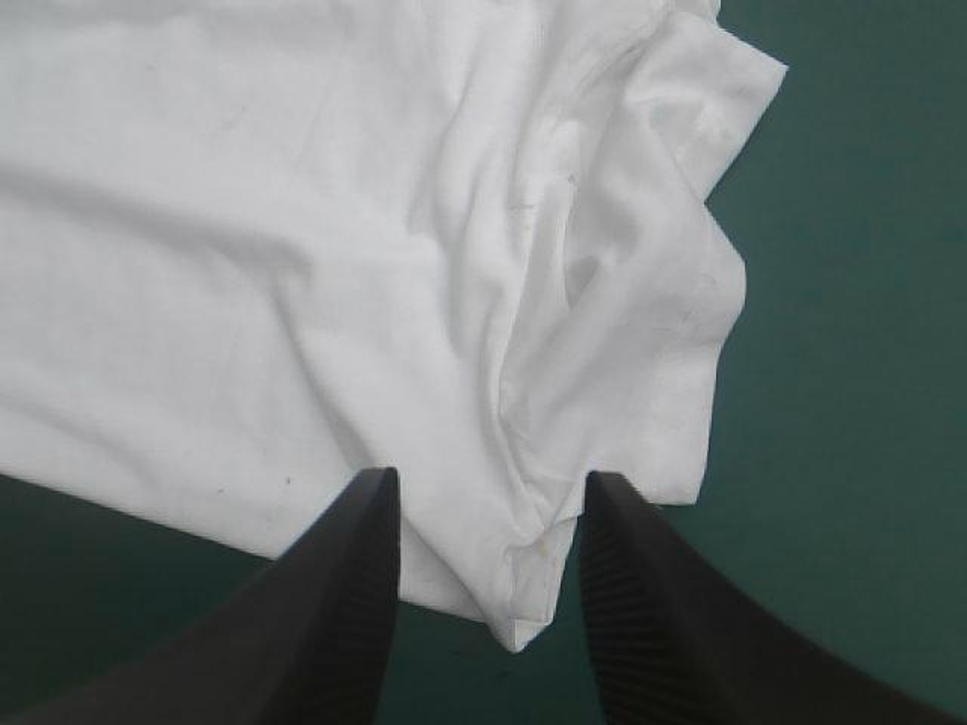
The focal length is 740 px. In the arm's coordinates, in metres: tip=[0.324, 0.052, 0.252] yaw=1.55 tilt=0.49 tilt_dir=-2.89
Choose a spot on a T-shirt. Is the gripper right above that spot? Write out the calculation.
T-shirt: pixel (321, 240)
Spot straight below the gripper: (541, 458)
Error right in the image ≈ -0.092 m
Error up in the image ≈ 0.085 m
Image right, in the arm's axes = (cos(yaw), sin(yaw)) = (cos(1.55), sin(1.55)) = (0.021, 1.000)
Image up, in the arm's axes = (-sin(yaw), cos(yaw)) = (-1.000, 0.021)
Move = error right * image right + error up * image up = -0.092 * (0.021, 1.000) + 0.085 * (-1.000, 0.021) = (-0.087, -0.090) m
New position = tip + move = (0.324, 0.052) + (-0.087, -0.090) = (0.237, -0.038) m
Length of the move = sqrt((-0.087)^2 + (-0.090)^2) = 0.125 m
Lined up (within 0.02 m)? 0.125 >= 0.02, so no
